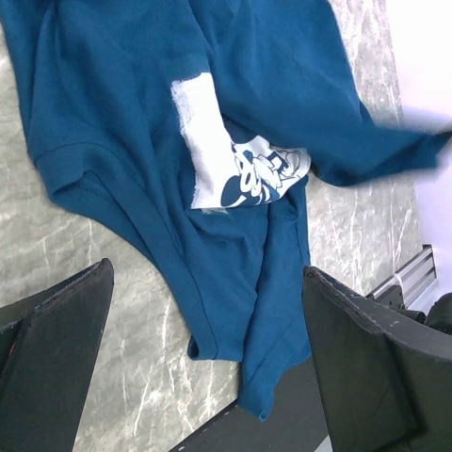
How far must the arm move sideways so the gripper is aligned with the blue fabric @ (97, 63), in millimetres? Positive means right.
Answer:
-77
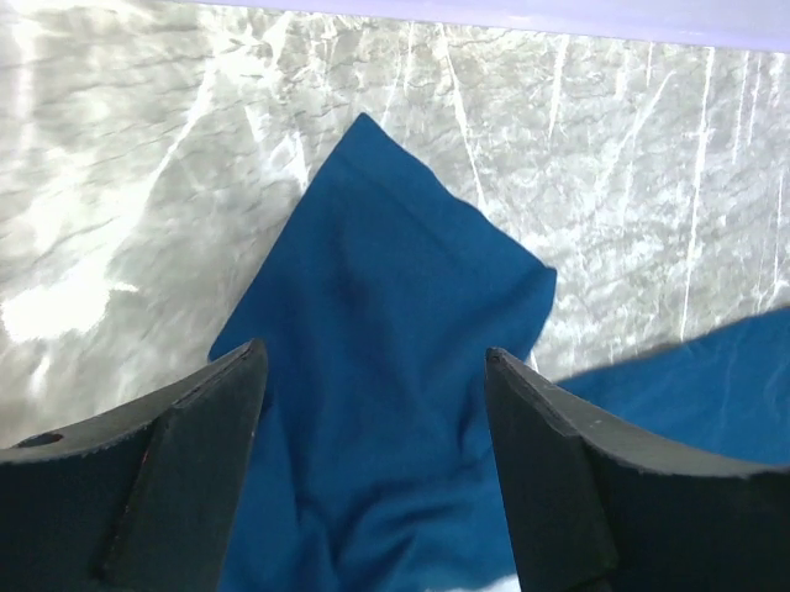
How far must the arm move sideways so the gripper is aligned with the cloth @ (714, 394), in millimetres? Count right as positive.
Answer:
250
